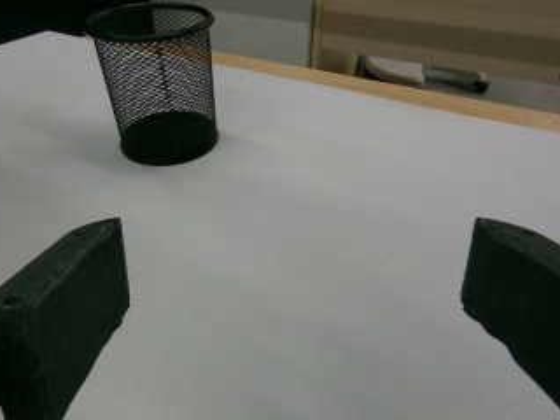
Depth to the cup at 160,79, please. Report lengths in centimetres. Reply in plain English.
Approximately 25.3 cm.

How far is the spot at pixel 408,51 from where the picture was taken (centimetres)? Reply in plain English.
It's 134.4 cm away.

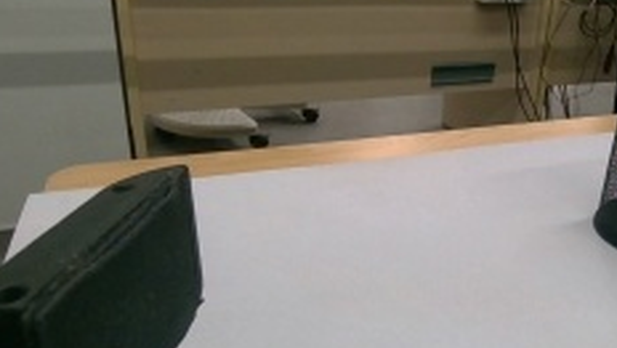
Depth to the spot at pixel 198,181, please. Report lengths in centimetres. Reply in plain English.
Approximately 44.7 cm.

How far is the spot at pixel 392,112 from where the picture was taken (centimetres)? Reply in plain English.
It's 243.7 cm away.

